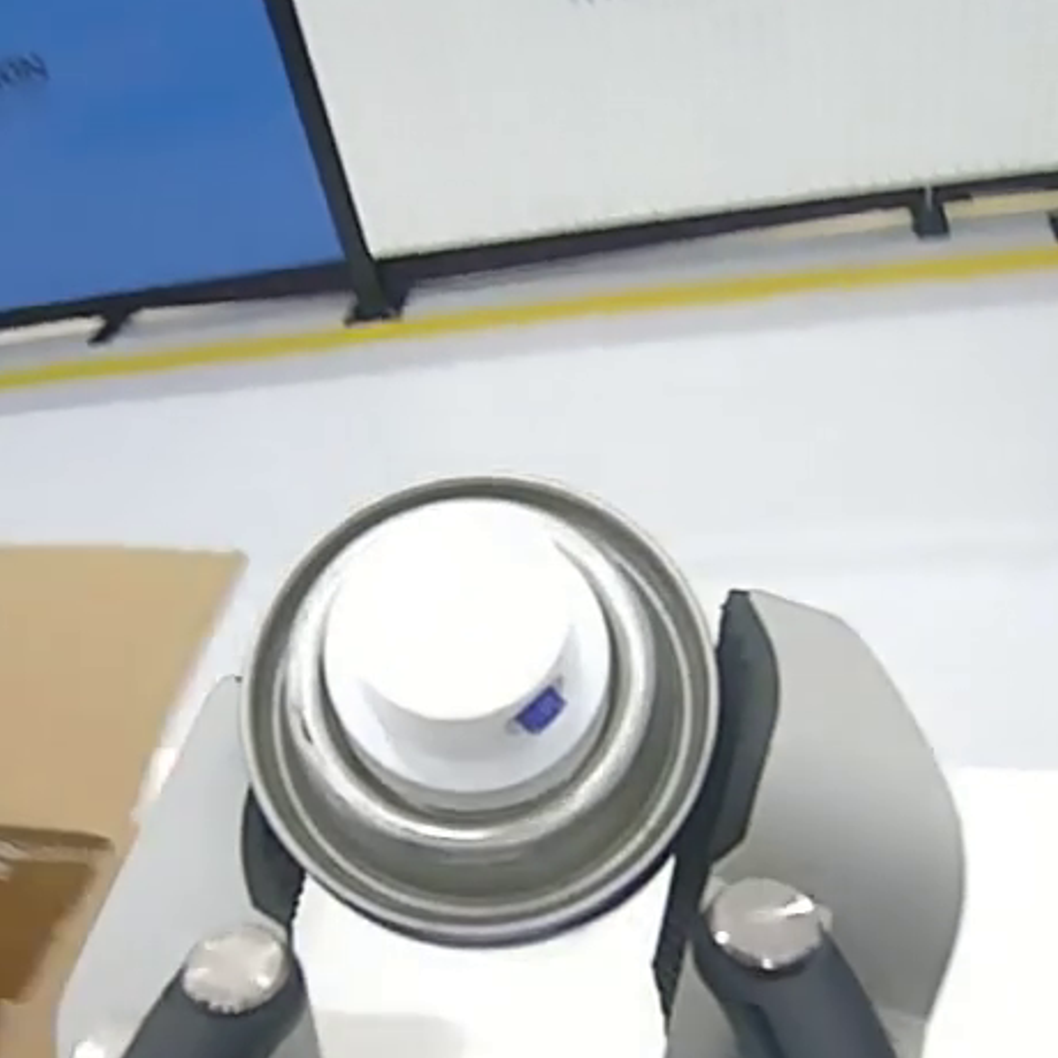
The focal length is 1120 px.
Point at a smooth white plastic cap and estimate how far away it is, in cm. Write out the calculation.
Pixel: (458, 640)
Edge pixels: (466, 500), (466, 796)
Apparent size = 796 − 500 = 296 px
Actual size ≈ 2.5 cm
Distance = focal length × actual size ÷ apparent size = 1120 × 2.5 ÷ 296 = 9.5 cm
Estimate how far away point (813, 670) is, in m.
0.10
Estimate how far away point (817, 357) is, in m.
1.95
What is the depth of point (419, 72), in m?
2.19
